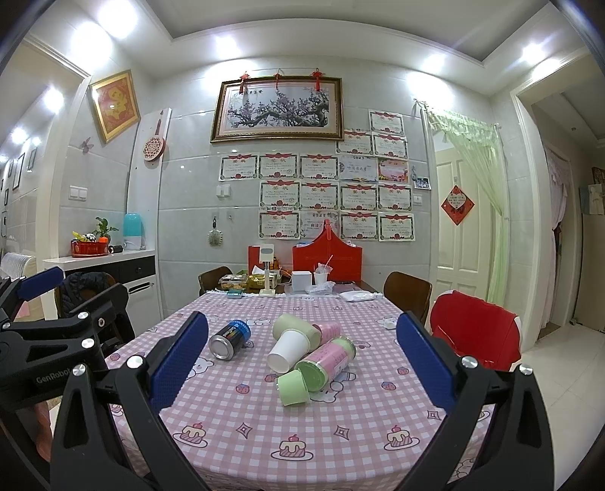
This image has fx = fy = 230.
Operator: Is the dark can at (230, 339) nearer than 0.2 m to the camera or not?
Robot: No
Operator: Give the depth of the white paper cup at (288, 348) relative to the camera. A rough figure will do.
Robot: Seen from the camera, the white paper cup at (288, 348) lies at a depth of 0.4 m.
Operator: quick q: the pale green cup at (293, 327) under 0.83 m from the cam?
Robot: Yes
